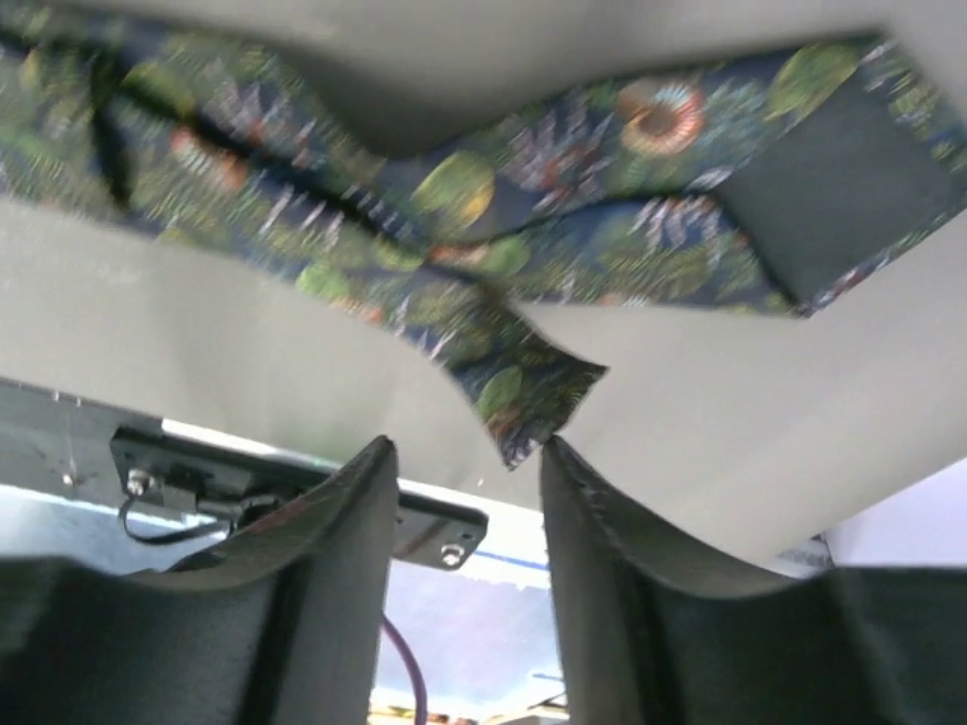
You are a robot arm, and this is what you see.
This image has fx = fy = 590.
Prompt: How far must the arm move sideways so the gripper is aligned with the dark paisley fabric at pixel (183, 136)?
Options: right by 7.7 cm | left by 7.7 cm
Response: left by 7.7 cm

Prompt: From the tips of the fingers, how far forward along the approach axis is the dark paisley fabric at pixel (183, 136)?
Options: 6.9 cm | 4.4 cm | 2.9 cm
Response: 6.9 cm

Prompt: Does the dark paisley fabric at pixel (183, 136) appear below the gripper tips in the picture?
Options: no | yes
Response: no

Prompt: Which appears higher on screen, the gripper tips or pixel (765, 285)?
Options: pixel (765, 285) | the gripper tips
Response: pixel (765, 285)

